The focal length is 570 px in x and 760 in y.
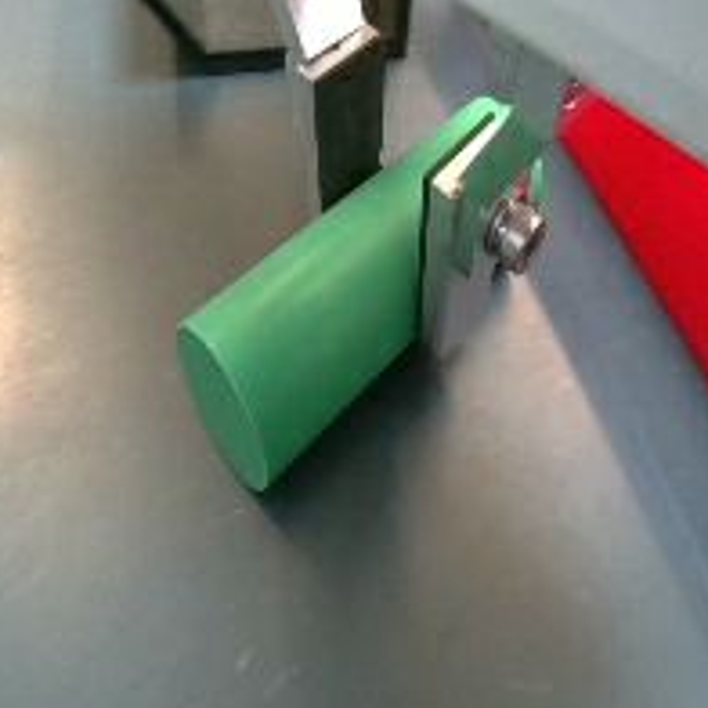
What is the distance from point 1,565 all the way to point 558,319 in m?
0.147

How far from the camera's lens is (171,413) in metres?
0.140

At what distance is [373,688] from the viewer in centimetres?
11.2

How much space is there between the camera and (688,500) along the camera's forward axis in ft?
0.446

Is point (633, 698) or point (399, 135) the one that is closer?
point (633, 698)

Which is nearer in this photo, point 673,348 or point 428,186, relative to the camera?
point 428,186

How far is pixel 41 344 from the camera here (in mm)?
148

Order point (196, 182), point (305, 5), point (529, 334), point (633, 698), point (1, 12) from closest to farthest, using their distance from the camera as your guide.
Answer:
point (633, 698) < point (305, 5) < point (529, 334) < point (196, 182) < point (1, 12)

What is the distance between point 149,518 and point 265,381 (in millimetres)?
35

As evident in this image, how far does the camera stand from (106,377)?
14.5cm

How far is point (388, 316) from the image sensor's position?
14.5cm

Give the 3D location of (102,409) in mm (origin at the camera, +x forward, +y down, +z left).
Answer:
(140, 10, 62)

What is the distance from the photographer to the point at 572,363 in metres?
0.155

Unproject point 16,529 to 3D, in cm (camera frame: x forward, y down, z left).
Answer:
(12.4, 2.9, 7.4)

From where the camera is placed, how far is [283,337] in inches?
5.11

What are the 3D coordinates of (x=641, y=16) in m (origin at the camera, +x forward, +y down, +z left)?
(0.061, -0.028, -0.031)

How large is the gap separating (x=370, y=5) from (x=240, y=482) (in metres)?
0.163

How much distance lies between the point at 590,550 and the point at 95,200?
15.9 centimetres

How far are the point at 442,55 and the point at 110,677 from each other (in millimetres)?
199

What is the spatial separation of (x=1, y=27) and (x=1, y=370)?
13.0cm

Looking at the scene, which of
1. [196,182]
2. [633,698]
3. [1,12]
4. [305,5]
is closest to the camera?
[633,698]

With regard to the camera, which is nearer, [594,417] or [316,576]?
[316,576]

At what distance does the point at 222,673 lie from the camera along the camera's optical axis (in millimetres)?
112
